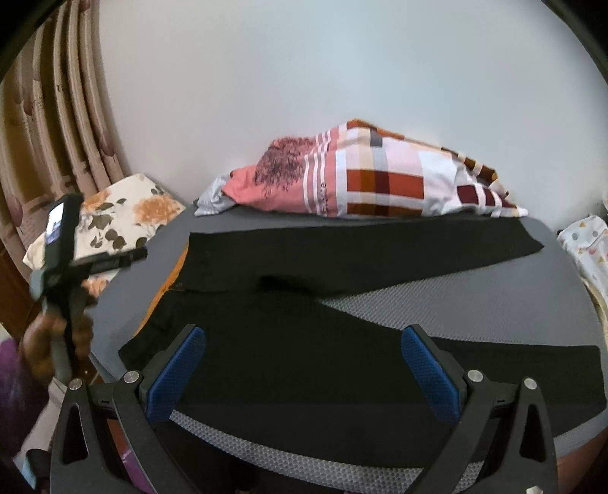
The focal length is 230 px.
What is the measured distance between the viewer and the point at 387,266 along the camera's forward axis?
36.7cm

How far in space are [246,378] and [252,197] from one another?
16.81 inches

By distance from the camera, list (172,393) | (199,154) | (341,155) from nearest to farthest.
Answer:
1. (172,393)
2. (341,155)
3. (199,154)

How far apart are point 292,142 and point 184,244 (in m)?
0.396

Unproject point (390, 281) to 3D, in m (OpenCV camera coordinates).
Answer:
(0.135, 0.039, 0.342)

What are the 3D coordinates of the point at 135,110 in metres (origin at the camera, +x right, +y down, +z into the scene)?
(-0.689, -0.598, 0.630)

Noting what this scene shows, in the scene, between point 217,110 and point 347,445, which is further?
point 217,110

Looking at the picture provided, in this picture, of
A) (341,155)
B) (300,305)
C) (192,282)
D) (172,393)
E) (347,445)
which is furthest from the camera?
(341,155)

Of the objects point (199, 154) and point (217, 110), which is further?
point (199, 154)

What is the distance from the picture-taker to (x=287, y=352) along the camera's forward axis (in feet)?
0.896

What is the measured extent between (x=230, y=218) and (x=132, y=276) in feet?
1.014

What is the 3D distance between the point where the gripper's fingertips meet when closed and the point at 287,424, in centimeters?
16.2

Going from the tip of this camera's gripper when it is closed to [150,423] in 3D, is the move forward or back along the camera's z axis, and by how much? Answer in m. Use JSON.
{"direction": "back", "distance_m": 0.081}

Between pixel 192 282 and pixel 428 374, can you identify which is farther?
pixel 192 282

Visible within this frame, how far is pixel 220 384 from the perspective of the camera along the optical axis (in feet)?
0.808

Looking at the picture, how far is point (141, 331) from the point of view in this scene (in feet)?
1.074

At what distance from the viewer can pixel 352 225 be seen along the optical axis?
0.485 meters

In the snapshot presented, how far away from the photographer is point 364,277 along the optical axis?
354 mm

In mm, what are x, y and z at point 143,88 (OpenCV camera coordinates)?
(-611, -645, 561)

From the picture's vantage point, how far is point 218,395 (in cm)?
23.5

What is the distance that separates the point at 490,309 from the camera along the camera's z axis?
263 millimetres

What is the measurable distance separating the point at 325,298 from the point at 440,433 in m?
0.245

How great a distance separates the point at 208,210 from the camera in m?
0.654

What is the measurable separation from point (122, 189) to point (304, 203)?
0.709m

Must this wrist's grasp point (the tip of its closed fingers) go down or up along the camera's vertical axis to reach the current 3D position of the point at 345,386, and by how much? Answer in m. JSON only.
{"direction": "down", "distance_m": 0.109}

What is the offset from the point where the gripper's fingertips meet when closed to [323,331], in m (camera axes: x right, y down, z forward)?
(0.025, 0.060, 0.162)

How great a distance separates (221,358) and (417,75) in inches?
28.15
